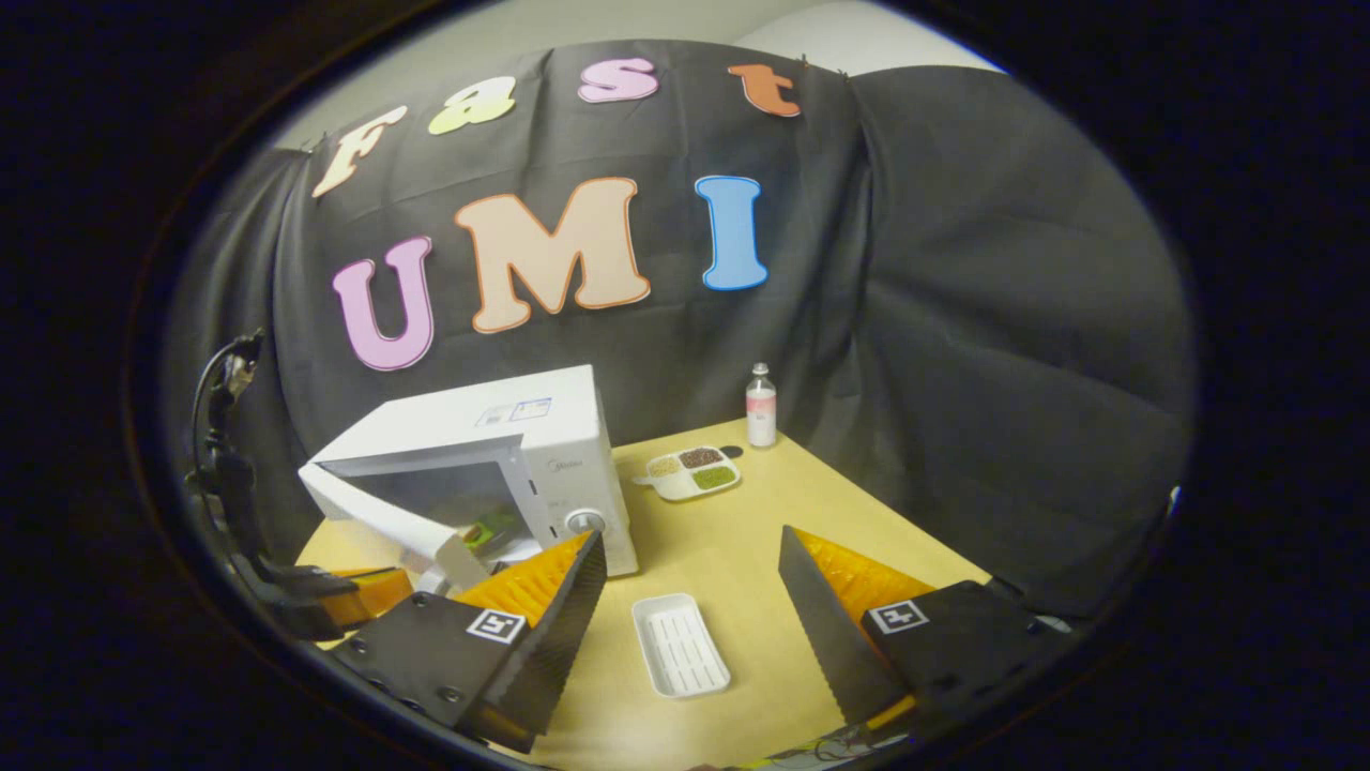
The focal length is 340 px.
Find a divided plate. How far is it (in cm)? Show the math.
Location: (690, 472)
Edge pixels: (641, 484), (732, 463)
Size in the image = sqrt((732 - 641)^2 + (484 - 463)^2) = 93 px
Actual size ≈ 17.0 cm
Depth = focal length * actual size / size in the image = 340 * 17.0 / 93 = 62.2 cm
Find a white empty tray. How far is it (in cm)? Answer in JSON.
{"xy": [681, 644], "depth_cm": 26.7}
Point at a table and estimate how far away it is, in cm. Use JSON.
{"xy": [748, 535], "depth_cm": 44.7}
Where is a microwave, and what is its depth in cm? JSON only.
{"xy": [535, 428], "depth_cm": 31.9}
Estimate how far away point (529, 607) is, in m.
0.075
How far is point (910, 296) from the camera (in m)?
0.662
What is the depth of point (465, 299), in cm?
54.0
